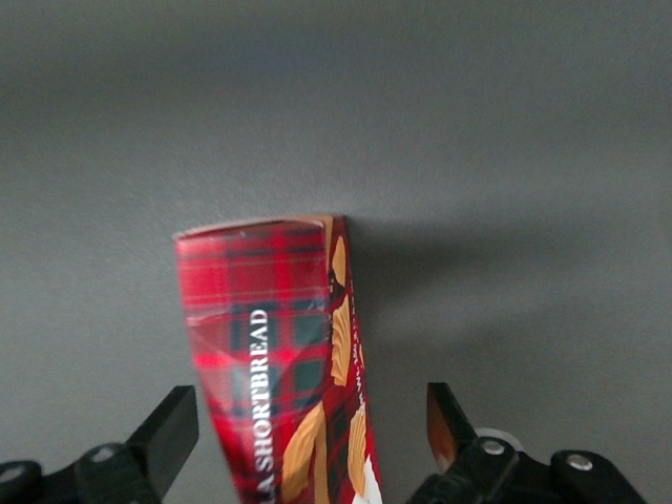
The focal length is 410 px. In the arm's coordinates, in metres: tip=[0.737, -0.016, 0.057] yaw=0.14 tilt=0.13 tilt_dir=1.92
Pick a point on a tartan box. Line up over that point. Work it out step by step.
Tartan box: at (264, 316)
Going straight down, the gripper lands at: (308, 387)
Error right in the picture ≈ -0.004 m
Error up in the picture ≈ 0.040 m
Picture right, in the arm's axes = (cos(yaw), sin(yaw)) = (cos(0.14), sin(0.14)) = (0.990, 0.140)
Picture up, in the arm's axes = (-sin(yaw), cos(yaw)) = (-0.140, 0.990)
Move = error right × picture right + error up × picture up = -0.004 × (0.990, 0.140) + 0.040 × (-0.140, 0.990) = (-0.010, 0.039) m
Target = tip + move = (0.737, -0.016) + (-0.010, 0.039) = (0.727, 0.023) m
Length of the move = √((-0.010)² + 0.039²) = 0.040 m
Lined up already (within 0.02 m)? 0.040 ≥ 0.02, so no
